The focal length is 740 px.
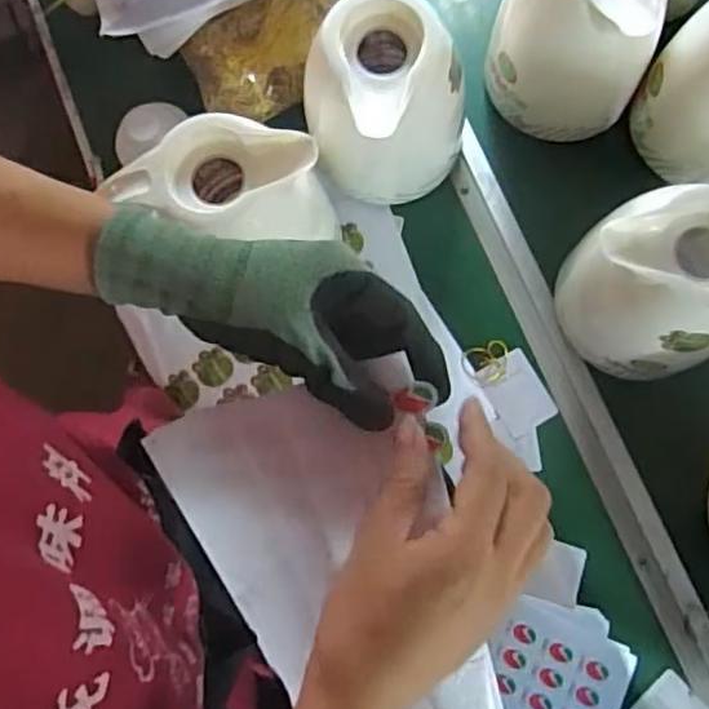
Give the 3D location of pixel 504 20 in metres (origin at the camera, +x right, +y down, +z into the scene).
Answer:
(0.134, -0.299, 0.638)

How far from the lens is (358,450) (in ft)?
1.292

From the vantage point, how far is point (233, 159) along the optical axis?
0.558m

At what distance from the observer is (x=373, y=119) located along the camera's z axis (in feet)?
1.758

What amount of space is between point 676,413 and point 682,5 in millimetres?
532

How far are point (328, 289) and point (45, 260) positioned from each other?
0.465 ft

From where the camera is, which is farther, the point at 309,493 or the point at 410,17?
the point at 410,17

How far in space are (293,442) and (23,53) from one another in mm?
1336

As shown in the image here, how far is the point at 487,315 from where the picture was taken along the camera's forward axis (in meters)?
0.779

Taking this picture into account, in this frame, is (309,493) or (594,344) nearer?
(309,493)

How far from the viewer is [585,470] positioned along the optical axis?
68.6cm

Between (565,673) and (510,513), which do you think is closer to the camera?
(510,513)

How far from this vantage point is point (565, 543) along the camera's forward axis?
2.227 feet

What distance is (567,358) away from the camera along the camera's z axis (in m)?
0.691

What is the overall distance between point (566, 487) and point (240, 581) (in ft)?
1.122

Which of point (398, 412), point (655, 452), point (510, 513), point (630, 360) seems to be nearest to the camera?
point (510, 513)

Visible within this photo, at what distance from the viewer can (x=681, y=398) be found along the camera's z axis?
0.999 m

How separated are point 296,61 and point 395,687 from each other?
0.564 metres

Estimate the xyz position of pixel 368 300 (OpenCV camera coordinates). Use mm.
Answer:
(8, -29, 384)

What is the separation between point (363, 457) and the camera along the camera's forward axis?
39.4 cm

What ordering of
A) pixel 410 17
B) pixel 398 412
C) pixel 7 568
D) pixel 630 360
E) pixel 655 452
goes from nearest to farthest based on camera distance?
pixel 7 568 < pixel 398 412 < pixel 410 17 < pixel 630 360 < pixel 655 452

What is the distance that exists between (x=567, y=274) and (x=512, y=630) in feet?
1.036

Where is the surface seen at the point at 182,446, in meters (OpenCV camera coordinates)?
(-0.093, 0.049, 0.417)
